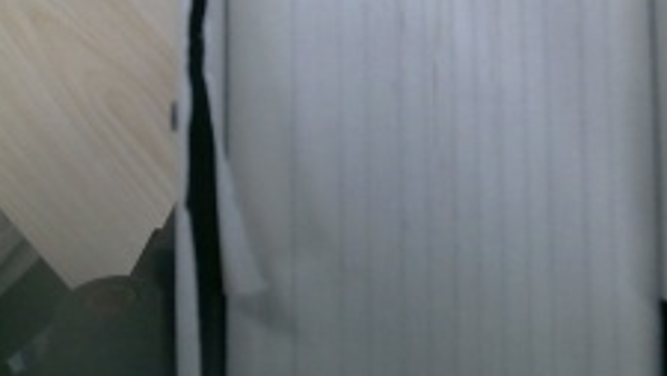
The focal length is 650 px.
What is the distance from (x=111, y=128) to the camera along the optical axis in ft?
0.961

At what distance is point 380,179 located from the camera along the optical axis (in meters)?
0.069

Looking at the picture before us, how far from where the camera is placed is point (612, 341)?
6.9cm

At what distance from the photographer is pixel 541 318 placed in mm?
69

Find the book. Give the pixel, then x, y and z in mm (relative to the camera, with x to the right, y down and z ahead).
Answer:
(452,122), at (13, -7, 69)

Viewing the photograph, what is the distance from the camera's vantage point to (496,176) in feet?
0.226

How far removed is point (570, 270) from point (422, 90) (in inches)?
0.98

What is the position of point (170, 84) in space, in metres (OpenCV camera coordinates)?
(-0.074, -0.048, 0.291)

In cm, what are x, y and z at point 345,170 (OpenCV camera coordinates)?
(0.1, -0.2, 6.9)

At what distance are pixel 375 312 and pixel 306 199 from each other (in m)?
0.014

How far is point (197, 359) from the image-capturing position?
0.071 meters

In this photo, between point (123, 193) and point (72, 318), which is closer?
point (72, 318)

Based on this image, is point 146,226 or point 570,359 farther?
point 146,226

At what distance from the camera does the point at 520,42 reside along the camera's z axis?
0.223 ft

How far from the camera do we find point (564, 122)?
2.69 inches

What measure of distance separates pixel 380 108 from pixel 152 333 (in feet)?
0.113
